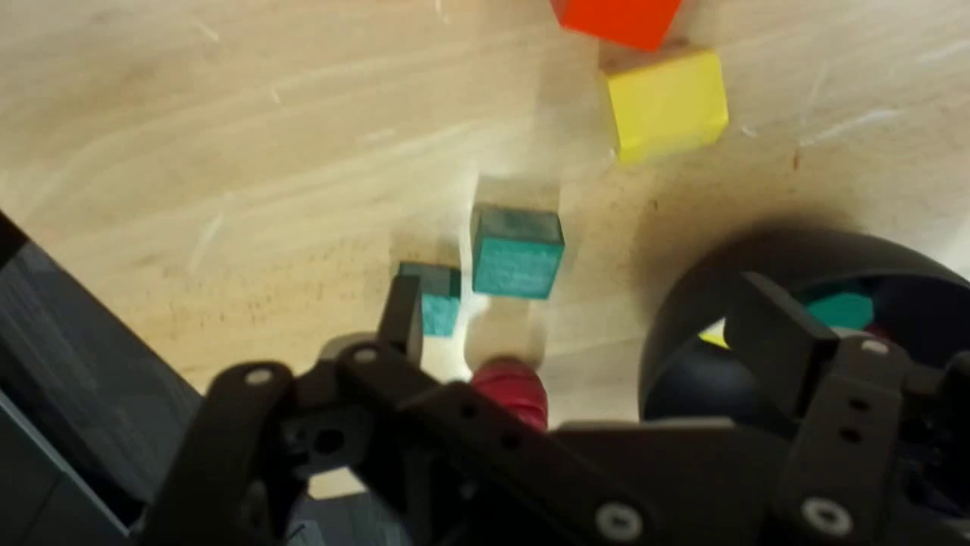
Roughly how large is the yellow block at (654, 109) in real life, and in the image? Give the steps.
Physical size ~ 4.1 cm
Edge pixels: (614, 119), (724, 92)
Apparent size = sqrt((724 - 614)**2 + (119 - 92)**2) = 113 px
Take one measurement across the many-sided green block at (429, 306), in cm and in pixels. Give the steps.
Physical size ~ 3.8 cm
Edge pixels: (429, 265), (429, 335)
Apparent size = 335 - 265 = 70 px
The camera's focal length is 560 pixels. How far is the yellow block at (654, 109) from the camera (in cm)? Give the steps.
Depth = focal length * physical size / apparent size = 560 * 4.1 / 113 = 20.3 cm
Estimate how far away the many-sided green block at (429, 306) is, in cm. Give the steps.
Depth = focal length * physical size / apparent size = 560 * 3.8 / 70 = 30.4 cm
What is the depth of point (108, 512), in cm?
212.7
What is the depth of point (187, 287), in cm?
30.9
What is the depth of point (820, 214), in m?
0.286
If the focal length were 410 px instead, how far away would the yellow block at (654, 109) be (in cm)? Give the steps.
Depth = focal length * physical size / apparent size = 410 * 4.1 / 113 = 14.9 cm
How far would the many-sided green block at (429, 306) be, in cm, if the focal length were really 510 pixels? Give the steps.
Depth = focal length * physical size / apparent size = 510 * 3.8 / 70 = 27.7 cm
